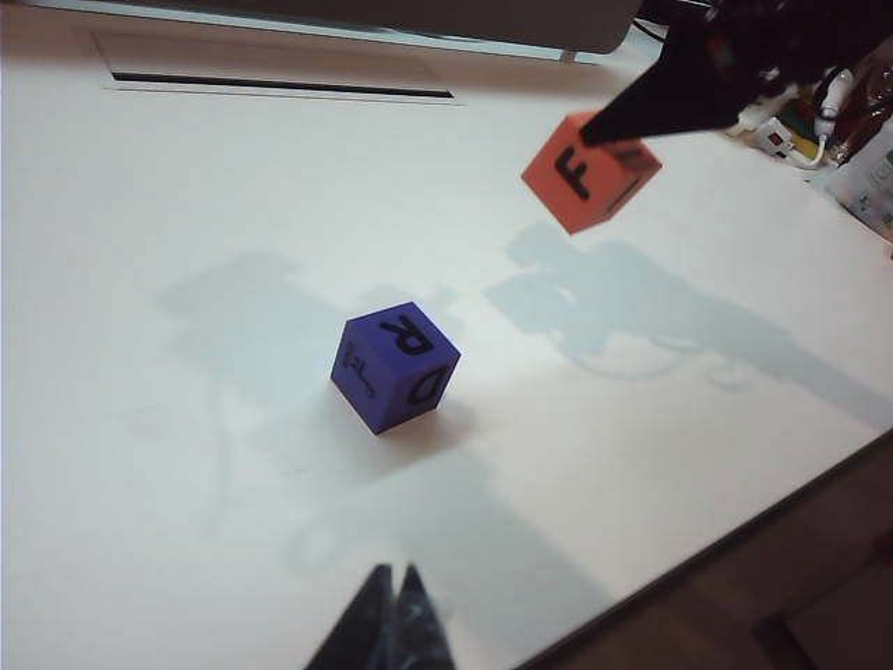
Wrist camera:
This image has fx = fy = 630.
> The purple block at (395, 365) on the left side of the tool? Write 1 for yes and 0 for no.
1
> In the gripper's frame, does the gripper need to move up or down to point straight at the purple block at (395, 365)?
down
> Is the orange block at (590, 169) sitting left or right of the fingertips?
right
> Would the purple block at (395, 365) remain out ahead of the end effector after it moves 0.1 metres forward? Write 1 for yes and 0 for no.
1
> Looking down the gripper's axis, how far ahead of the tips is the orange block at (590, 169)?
0.297 metres
